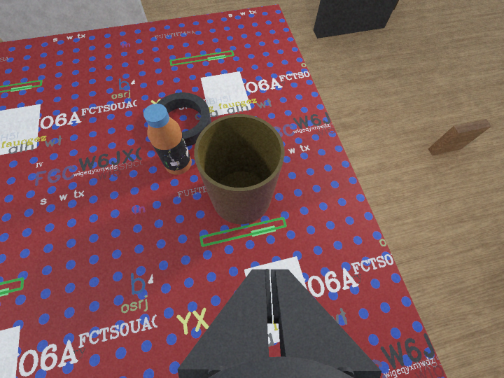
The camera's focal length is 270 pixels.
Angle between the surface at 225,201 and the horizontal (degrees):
88°
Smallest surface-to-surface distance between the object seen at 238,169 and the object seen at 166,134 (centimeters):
5 cm
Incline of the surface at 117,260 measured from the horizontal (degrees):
0°
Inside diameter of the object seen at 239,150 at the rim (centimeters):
10 cm
